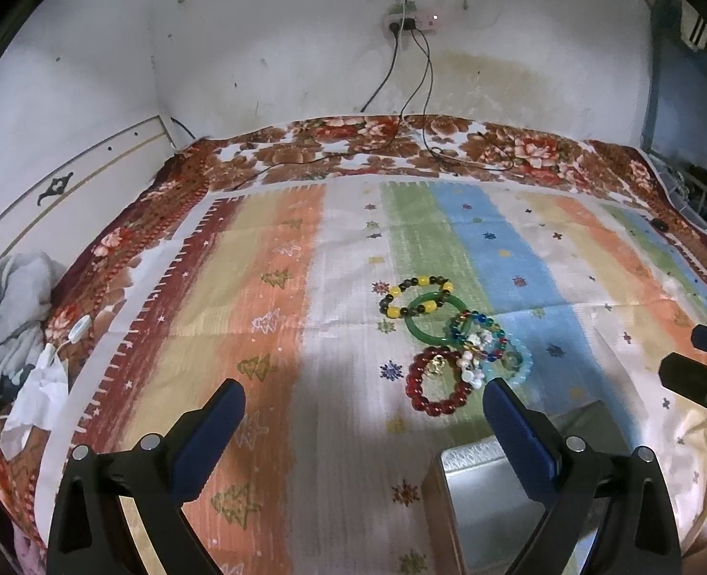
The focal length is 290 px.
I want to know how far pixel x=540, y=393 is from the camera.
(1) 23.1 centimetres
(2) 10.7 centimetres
1
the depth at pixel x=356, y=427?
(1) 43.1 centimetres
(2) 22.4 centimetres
2
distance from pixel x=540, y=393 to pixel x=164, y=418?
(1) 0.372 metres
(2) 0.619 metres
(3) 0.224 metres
1
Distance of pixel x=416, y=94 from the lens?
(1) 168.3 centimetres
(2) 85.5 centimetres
2
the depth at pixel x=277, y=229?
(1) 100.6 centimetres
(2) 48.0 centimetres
2
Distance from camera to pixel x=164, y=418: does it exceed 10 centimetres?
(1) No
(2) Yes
2
